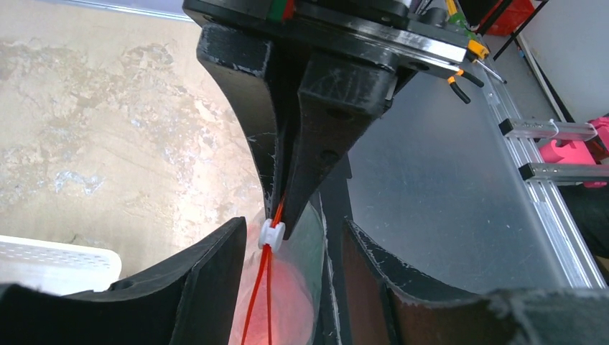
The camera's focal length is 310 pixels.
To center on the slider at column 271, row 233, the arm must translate left.
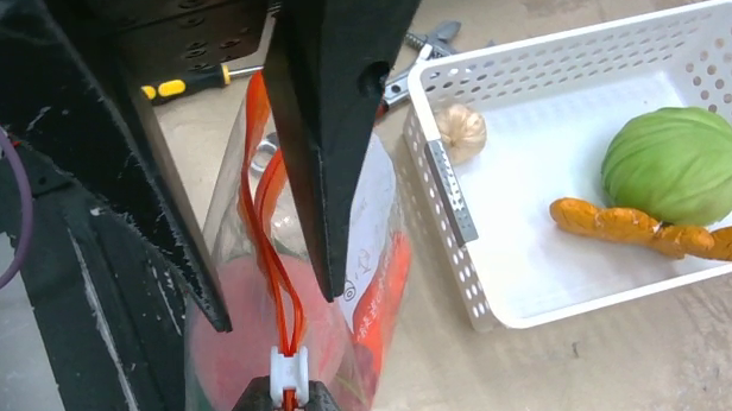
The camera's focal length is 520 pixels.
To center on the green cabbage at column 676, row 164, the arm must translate right.
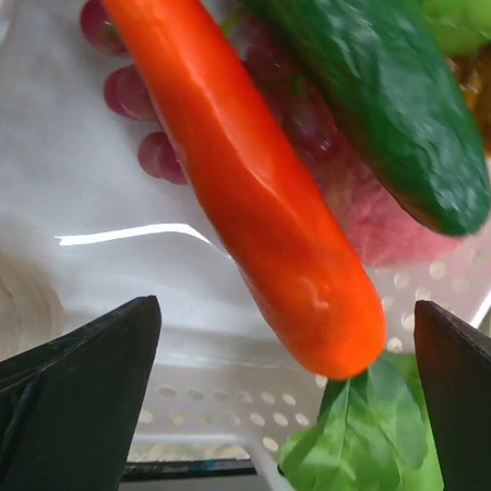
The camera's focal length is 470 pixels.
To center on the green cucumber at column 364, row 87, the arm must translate right.
